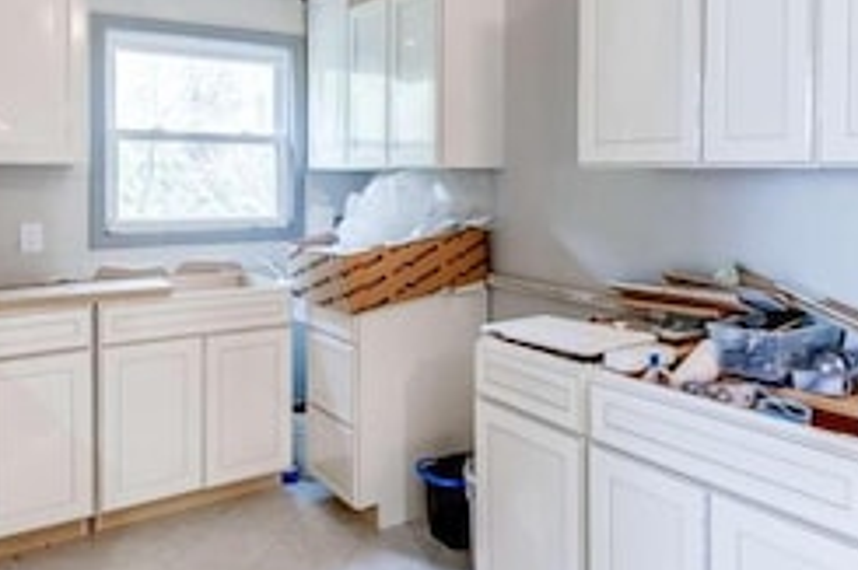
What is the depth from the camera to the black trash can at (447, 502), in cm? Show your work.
Edges: (452, 452), (451, 551)
Physical span across the view ≈ 35.9 cm
Span in pixels = √((452 - 451)² + (551 - 452)²) = 99 px
Focal length ≈ 780 px
Depth = focal length × physical span / span in pixels = 780 × 35.9 / 99 = 282.8 cm
